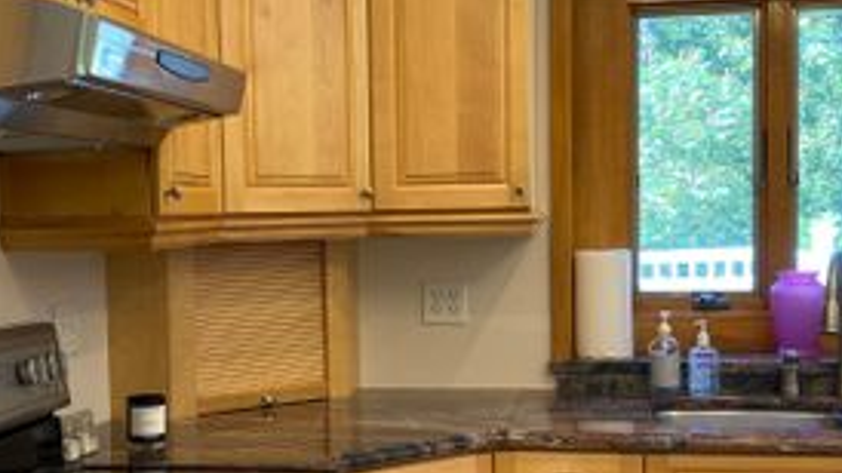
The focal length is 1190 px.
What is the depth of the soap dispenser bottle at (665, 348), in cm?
291.4
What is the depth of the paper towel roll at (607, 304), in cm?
299.2
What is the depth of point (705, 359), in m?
2.926
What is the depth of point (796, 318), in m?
2.963
